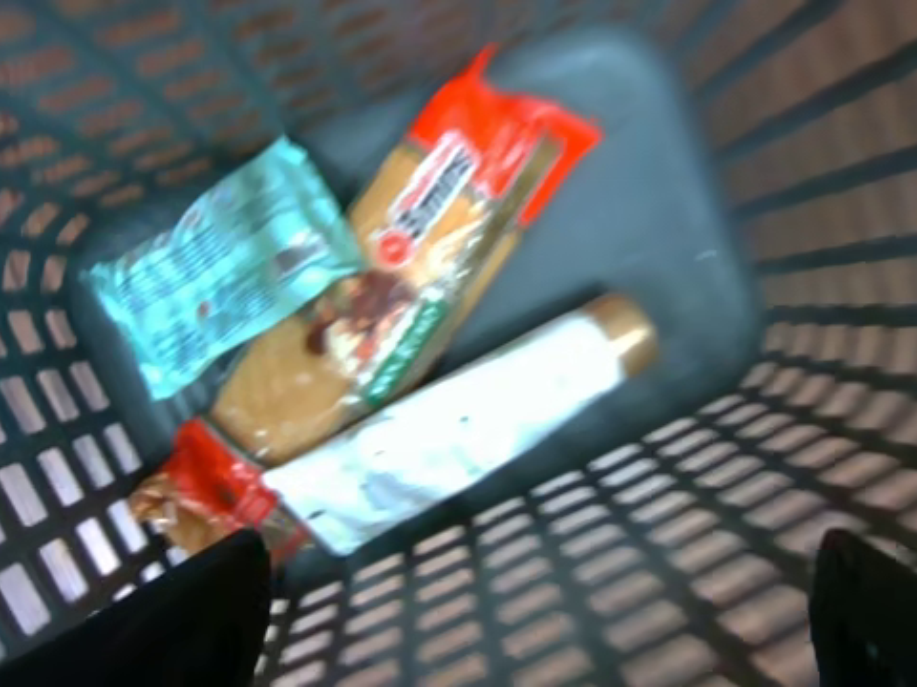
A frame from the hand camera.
### How far is the teal packet from my fingertips? Reply in plain English.
I estimate 27.7 centimeters.

### Is the tool tip left of the snack pack seen at <493, 145>?
no

### The snack pack seen at <493, 145>: still ahead of the fingertips after they advance 20 centimeters in the direction they face?
yes

### Up or down from the gripper's aim in the wrist cam: how far to the snack pack seen at <493, 145>? Reply in plain English.
Shift 2.4 centimeters up to line up.

